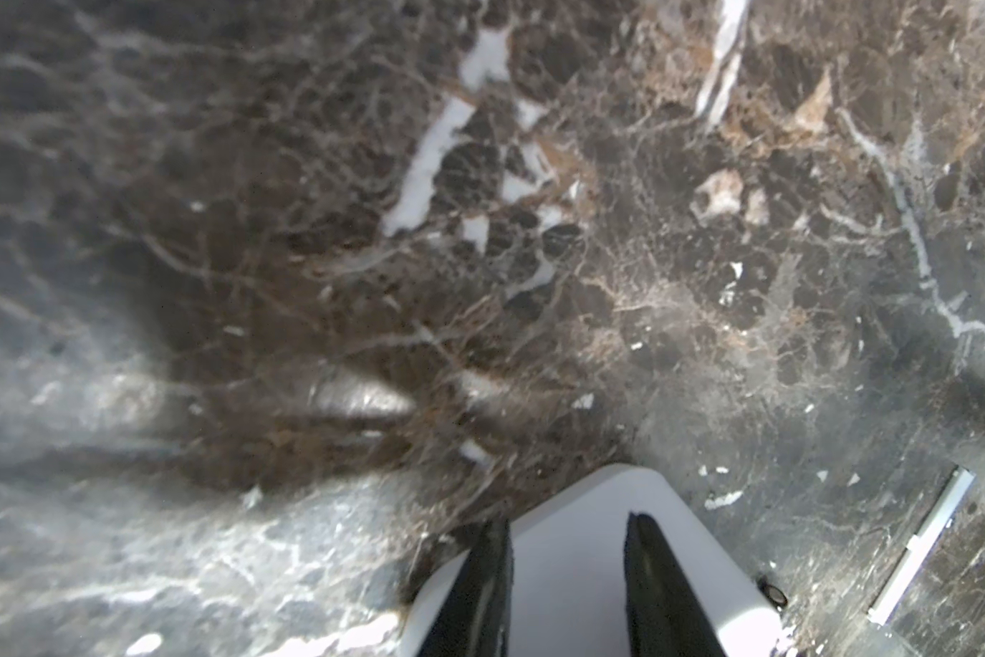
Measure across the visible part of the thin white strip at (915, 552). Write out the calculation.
Actual size ≈ 9.6 cm
Edges: (873, 622), (966, 470)
Size in pixels = √((966 − 873)² + (622 − 470)²) = 178 px
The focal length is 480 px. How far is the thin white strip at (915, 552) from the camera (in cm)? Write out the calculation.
Distance = focal length × actual size / size in pixels = 480 × 9.6 / 178 = 25.9 cm
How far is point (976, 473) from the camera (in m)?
0.288
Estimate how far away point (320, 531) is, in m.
0.098
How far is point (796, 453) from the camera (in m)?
0.179
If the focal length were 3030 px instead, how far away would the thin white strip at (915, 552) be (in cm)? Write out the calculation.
Distance = focal length × actual size / size in pixels = 3030 × 9.6 / 178 = 163.4 cm
